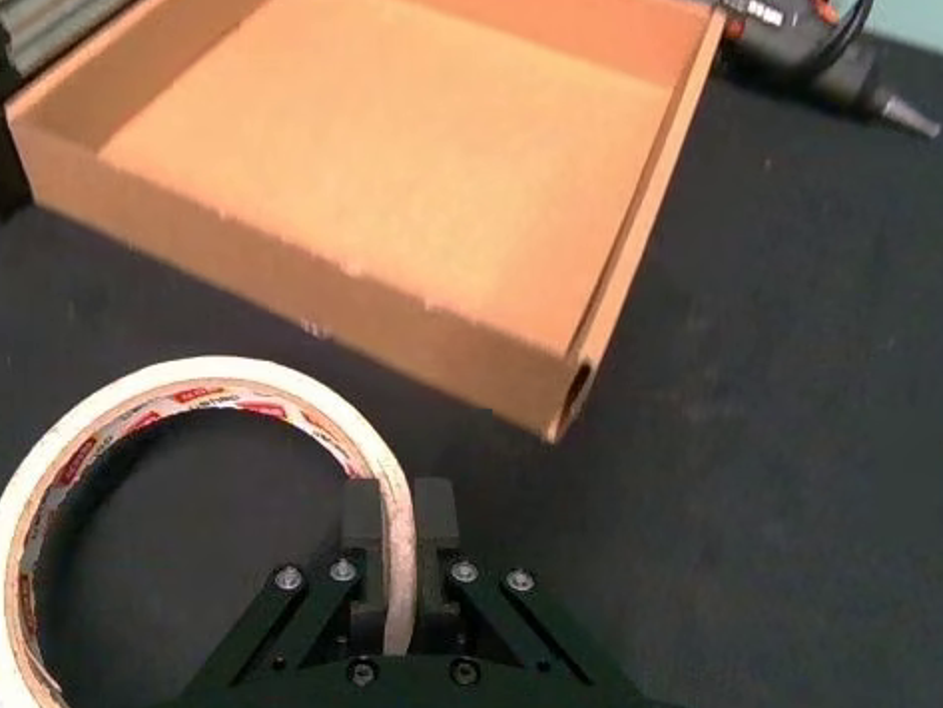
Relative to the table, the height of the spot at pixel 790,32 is 2.9 cm.
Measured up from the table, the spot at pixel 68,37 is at 4.4 cm.
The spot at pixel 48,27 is 5.1 cm above the table.
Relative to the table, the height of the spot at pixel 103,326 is 0.0 cm.
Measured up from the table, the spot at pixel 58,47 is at 4.3 cm.
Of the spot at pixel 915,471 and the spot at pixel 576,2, the spot at pixel 576,2 is higher.
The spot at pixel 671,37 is 2.2 cm above the table.
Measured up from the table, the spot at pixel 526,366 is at 2.8 cm.
